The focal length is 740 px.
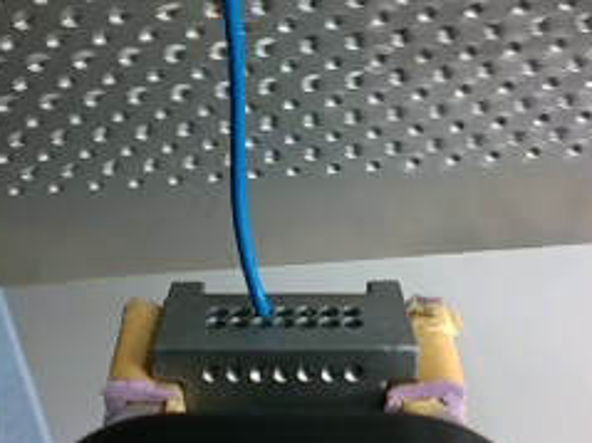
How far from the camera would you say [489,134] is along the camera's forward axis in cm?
36.8

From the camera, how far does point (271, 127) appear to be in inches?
14.09

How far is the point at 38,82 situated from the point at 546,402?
15.99 inches

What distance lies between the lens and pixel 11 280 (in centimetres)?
41.1

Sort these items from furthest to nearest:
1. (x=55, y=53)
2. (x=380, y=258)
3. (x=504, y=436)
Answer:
(x=504, y=436)
(x=380, y=258)
(x=55, y=53)

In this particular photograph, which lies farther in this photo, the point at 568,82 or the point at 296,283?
the point at 296,283

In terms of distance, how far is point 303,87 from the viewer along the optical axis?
13.52 inches

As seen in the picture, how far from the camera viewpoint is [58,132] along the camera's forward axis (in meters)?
0.35

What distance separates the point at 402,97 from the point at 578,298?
0.20 metres

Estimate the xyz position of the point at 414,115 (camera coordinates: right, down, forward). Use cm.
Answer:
(5.7, -5.1, 35.7)

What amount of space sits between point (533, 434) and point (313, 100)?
349mm

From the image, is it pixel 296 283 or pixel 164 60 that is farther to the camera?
pixel 296 283

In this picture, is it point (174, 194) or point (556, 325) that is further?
point (556, 325)

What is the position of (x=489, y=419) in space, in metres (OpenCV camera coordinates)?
(0.140, 0.144, 0.547)

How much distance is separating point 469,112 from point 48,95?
19.8cm

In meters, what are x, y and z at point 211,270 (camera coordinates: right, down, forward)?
(-0.048, 0.028, 0.419)

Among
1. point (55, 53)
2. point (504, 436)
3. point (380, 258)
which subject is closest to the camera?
point (55, 53)

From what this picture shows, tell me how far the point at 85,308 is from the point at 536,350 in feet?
0.95

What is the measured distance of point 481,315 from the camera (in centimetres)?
46.6

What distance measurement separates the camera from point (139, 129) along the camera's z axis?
0.36 meters

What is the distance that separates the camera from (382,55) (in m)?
0.34

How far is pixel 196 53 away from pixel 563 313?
0.29m

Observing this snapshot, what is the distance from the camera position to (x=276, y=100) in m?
0.35
